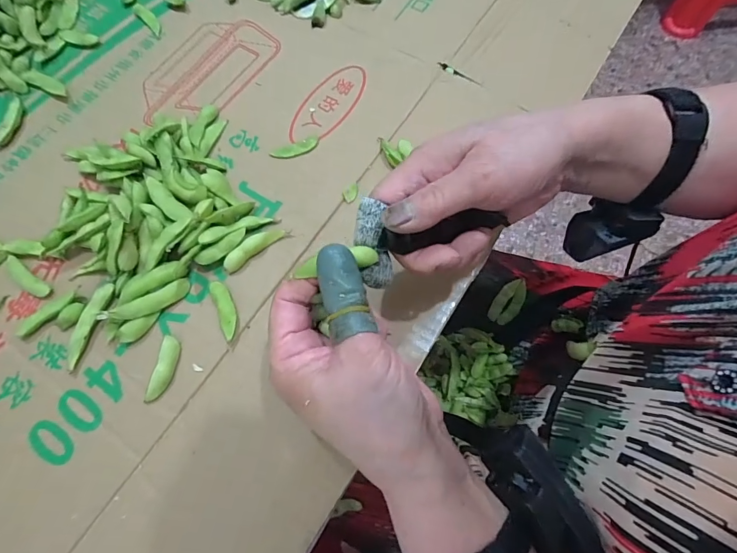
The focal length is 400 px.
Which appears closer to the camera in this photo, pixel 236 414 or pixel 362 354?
pixel 362 354

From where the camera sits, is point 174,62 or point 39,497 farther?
point 174,62

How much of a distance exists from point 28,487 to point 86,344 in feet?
0.295

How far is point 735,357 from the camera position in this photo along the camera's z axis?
0.200m

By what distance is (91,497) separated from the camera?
24.5 centimetres

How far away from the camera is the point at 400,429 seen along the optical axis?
0.598 ft

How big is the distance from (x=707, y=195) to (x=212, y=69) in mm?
406

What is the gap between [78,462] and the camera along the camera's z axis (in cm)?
25.2

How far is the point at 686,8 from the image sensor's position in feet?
3.954

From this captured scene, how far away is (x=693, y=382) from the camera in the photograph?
0.212 m

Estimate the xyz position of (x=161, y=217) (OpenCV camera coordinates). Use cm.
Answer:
(-15.1, -4.3, 29.1)

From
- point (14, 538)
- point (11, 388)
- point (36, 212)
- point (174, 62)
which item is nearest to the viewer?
point (14, 538)

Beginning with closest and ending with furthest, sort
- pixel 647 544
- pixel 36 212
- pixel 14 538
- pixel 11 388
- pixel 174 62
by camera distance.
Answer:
pixel 647 544 → pixel 14 538 → pixel 11 388 → pixel 36 212 → pixel 174 62

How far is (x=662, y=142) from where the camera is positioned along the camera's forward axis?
0.774 feet

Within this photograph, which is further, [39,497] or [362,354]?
[39,497]

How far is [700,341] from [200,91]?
0.416 metres

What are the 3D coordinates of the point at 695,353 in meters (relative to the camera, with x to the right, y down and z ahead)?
(0.187, 0.044, 0.229)

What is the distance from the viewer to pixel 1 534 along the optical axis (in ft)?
0.784

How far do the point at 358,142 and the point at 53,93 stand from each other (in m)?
0.278

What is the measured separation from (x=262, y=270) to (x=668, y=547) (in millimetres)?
273

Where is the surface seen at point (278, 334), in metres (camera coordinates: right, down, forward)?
(-0.047, 0.030, 0.209)

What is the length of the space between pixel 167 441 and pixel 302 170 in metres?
0.217

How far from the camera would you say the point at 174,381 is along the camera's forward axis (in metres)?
0.268
